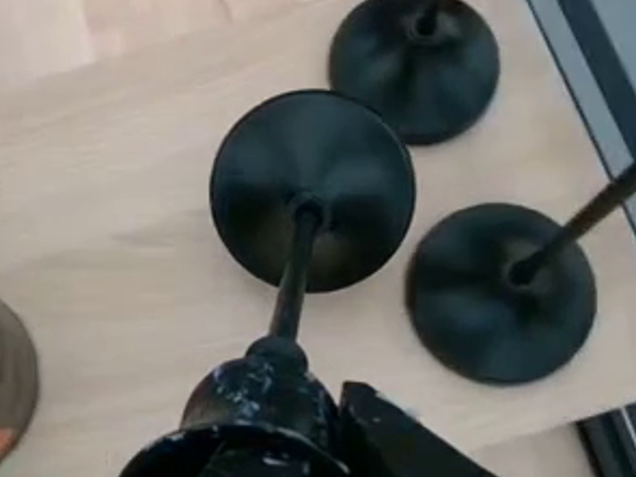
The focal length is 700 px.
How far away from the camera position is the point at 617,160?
0.274 metres

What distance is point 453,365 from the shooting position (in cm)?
25.7

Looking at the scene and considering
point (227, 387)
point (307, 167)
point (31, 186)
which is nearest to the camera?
point (227, 387)

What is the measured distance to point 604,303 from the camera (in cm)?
27.1

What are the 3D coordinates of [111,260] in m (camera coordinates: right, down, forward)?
(-0.081, 0.008, 0.266)

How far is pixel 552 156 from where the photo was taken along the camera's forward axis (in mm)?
288

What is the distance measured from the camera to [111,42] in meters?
0.461

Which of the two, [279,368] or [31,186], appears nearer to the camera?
[279,368]

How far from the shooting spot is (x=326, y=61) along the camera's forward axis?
0.976 feet

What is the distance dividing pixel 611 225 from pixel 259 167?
157 mm

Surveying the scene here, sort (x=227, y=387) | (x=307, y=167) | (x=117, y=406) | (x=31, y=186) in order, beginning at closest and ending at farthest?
(x=227, y=387)
(x=307, y=167)
(x=117, y=406)
(x=31, y=186)

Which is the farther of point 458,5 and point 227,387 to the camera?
point 458,5

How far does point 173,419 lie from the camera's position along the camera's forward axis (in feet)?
0.814

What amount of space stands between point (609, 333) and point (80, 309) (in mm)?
198

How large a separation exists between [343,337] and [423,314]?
30mm

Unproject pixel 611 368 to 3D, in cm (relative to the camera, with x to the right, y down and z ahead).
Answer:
(10.6, 4.8, 26.3)

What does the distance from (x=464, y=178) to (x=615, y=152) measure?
0.054m

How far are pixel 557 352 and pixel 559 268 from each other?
0.030m

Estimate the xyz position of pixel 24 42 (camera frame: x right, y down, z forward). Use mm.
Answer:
(-196, -131, 459)

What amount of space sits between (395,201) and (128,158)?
0.131 metres

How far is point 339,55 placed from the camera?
0.954ft

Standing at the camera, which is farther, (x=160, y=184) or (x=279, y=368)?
(x=160, y=184)

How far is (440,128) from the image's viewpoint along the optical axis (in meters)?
0.282
